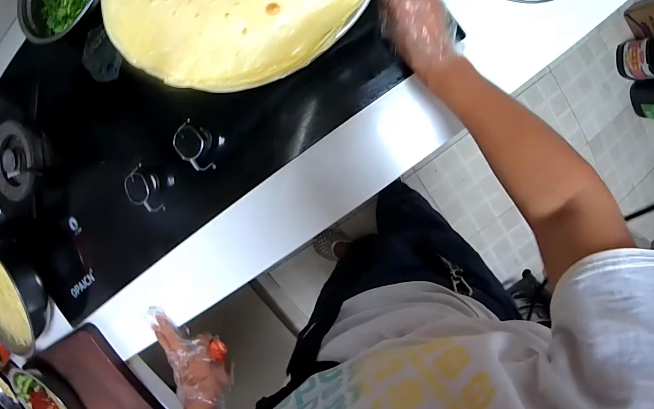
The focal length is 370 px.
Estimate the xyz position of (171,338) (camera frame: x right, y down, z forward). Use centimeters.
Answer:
(-22.2, 19.6, 48.2)

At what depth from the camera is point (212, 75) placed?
0.314 m

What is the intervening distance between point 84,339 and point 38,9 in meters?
0.542

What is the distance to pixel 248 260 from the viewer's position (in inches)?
18.40

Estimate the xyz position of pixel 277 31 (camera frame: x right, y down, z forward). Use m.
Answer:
(-0.044, -0.150, 0.299)

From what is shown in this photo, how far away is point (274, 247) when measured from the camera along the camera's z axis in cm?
45.8

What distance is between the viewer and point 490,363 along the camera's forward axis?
0.173 meters

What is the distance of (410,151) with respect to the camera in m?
0.425

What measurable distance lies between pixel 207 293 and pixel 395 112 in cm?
34.4

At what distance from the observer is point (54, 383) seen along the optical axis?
534mm

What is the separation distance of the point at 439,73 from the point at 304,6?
0.459 feet

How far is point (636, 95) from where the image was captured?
3.672ft

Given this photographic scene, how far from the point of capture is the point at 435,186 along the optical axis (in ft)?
3.954

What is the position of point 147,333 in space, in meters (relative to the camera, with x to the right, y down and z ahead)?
(-0.283, 0.208, 0.519)

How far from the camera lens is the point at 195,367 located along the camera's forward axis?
1.501 ft
